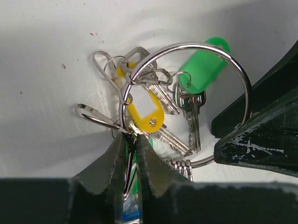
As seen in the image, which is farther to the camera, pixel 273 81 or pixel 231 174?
pixel 231 174

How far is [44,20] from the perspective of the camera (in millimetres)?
136

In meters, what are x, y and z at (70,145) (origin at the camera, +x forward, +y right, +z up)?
(0.145, -0.050, -0.021)

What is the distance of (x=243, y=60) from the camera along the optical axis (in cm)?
18.3

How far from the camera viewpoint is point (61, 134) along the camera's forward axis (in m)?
0.143

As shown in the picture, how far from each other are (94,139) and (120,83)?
40mm

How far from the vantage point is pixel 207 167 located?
0.584ft

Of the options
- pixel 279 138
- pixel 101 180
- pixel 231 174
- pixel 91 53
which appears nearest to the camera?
pixel 101 180

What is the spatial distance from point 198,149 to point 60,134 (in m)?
0.096

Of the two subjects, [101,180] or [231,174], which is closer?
[101,180]

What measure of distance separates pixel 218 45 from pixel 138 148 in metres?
0.099

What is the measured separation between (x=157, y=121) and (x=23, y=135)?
83 mm

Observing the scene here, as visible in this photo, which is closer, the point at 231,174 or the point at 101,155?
the point at 101,155

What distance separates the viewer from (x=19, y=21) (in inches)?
5.17

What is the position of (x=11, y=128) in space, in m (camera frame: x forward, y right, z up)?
(0.133, -0.081, -0.010)

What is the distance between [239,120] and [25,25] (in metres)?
0.149

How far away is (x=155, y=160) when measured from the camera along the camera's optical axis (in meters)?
0.100

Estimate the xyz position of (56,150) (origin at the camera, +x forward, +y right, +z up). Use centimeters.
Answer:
(14.2, -5.7, -2.4)

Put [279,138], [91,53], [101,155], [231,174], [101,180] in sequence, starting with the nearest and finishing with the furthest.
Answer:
[101,180], [101,155], [279,138], [91,53], [231,174]

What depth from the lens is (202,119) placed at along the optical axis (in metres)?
0.174

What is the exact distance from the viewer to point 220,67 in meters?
0.173

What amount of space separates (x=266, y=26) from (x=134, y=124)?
0.131m

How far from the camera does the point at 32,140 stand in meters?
0.137
